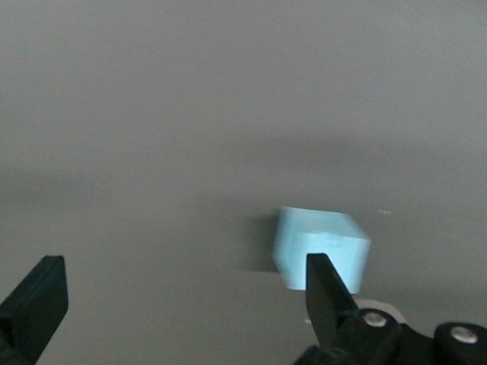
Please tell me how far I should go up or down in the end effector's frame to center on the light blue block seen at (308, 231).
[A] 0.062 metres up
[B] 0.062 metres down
[B] 0.062 metres down

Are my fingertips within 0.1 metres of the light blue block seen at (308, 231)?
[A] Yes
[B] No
[B] No

